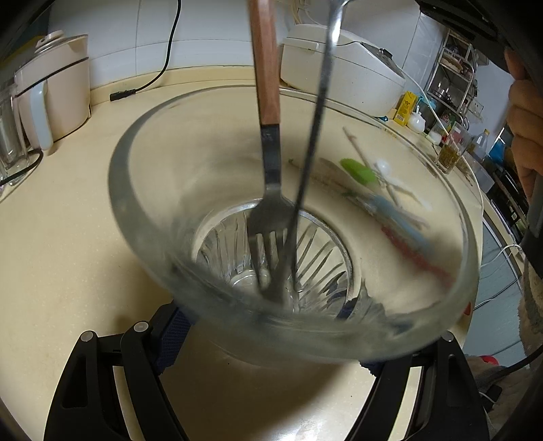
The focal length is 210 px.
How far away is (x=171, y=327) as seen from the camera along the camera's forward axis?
74mm

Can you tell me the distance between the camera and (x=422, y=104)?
52.7cm

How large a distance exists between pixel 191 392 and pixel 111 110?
0.469m

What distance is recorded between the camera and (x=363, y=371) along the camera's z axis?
0.328 ft

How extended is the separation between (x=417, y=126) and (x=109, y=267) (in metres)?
0.871

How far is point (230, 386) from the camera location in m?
0.088

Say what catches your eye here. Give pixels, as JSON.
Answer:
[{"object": "glass", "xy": [292, 305]}]

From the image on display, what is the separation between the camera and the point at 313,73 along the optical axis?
0.382 m

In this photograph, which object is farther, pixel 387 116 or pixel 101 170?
pixel 387 116

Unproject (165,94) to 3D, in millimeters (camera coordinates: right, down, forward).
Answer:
(-218, -295, 343)

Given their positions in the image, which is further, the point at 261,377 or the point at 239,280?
the point at 239,280

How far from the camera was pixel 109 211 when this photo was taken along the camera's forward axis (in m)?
0.143

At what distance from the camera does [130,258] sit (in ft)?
0.405

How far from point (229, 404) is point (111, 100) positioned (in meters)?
0.563

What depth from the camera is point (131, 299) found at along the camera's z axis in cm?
10.7

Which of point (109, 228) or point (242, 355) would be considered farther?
point (109, 228)

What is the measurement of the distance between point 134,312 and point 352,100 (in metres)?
0.509

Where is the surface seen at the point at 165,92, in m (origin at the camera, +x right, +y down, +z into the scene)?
(-0.224, -0.305, 0.348)
